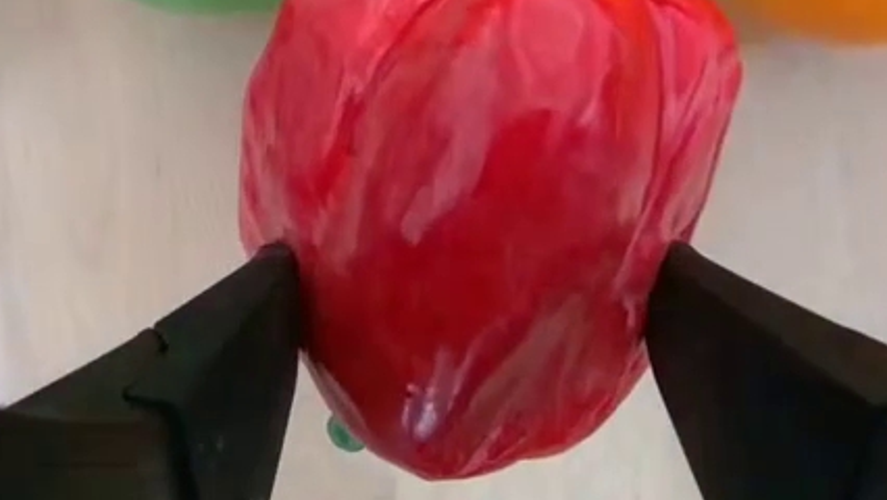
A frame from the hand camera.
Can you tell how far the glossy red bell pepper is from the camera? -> 3.3 inches
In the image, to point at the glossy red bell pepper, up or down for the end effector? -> Up
